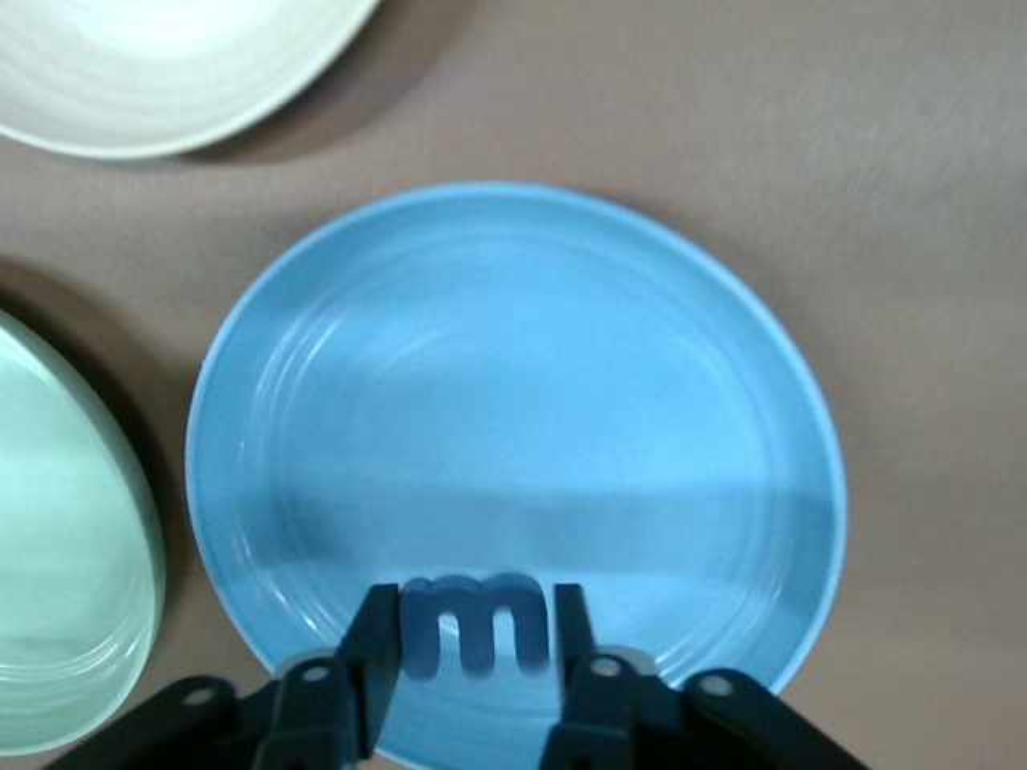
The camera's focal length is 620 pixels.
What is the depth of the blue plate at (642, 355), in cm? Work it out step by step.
Real size ≈ 19.3 cm
Edges: (205, 564), (811, 373)
Size in pixels = sqrt((811 - 205)^2 + (564 - 373)^2) = 635 px
Distance from the camera = focal length * real size / size in pixels = 620 * 19.3 / 635 = 18.8 cm
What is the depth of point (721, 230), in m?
0.173
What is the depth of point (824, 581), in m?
0.170
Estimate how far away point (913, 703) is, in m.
0.205
